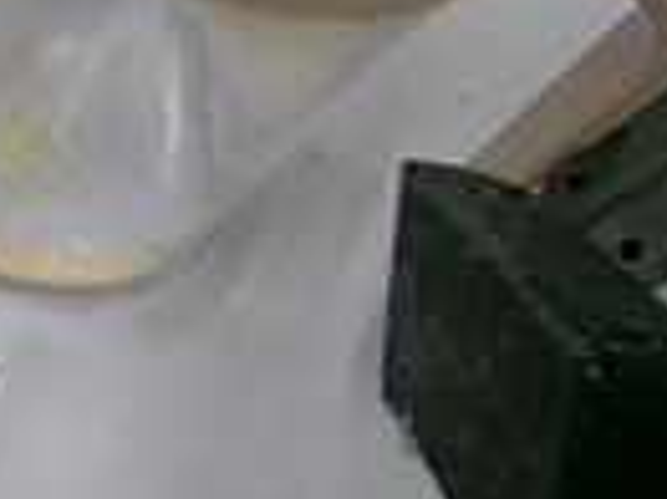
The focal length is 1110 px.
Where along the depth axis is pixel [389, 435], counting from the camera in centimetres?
20.0
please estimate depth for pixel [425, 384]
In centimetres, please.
10.3
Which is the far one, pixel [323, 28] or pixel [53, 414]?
pixel [53, 414]
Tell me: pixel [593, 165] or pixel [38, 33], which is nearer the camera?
pixel [38, 33]
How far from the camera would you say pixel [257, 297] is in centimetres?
19.7
